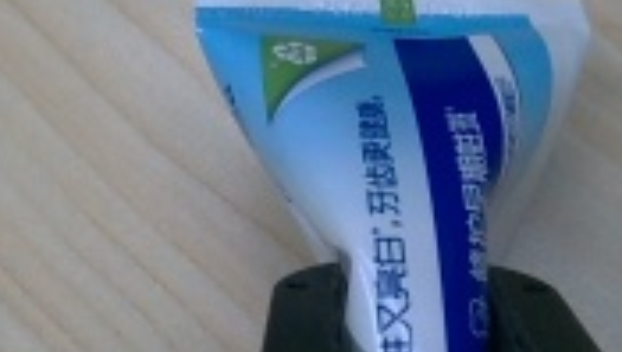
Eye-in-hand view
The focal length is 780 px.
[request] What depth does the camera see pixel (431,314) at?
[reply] 82 millimetres.
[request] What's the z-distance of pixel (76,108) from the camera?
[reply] 149 millimetres.
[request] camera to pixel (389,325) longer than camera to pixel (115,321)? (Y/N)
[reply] N.
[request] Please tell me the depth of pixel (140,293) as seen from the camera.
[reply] 135 millimetres.
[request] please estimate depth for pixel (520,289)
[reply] 88 millimetres.
